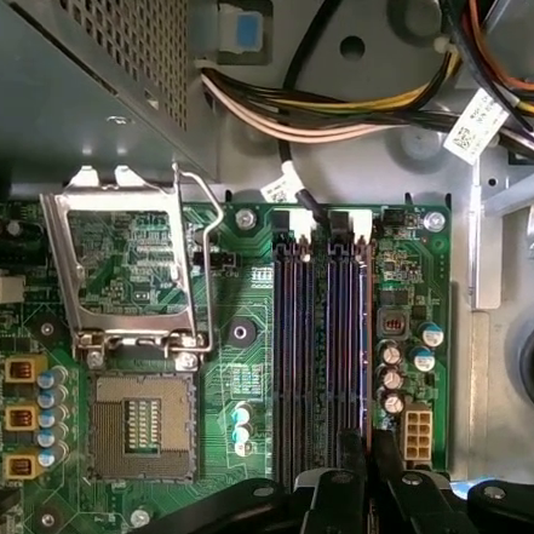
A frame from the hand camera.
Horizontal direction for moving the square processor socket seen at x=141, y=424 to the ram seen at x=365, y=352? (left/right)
right
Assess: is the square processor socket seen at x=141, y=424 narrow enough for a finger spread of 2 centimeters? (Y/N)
N
